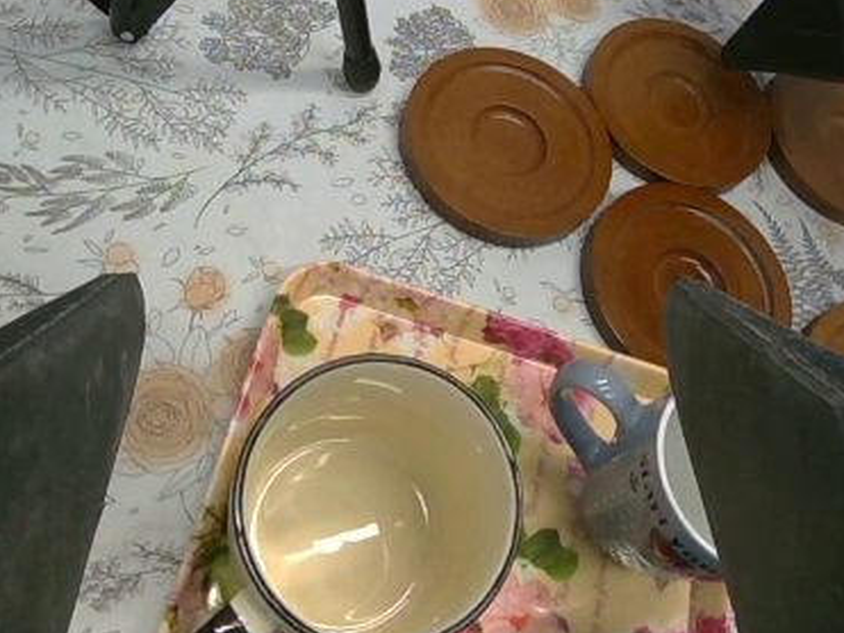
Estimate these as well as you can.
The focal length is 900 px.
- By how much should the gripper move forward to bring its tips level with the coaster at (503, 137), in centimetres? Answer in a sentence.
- The coaster at (503, 137) lies ahead of the gripper tips, along the gripper axis, by 23 centimetres.
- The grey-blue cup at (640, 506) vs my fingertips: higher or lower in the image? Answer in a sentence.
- The grey-blue cup at (640, 506) is lower in the image.
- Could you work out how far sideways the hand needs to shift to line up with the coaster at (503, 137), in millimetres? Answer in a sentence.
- The side-to-side move that centers the gripper on the coaster at (503, 137) is 46 millimetres to the right.
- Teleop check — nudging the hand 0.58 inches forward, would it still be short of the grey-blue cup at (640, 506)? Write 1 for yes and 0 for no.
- 1
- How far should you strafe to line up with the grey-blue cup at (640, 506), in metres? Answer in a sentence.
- I need to move sideways to line up with the grey-blue cup at (640, 506), and the move is 0.08 metres to the right.
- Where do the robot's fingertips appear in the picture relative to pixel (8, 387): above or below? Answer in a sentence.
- In the picture, the robot's fingertips are above pixel (8, 387).
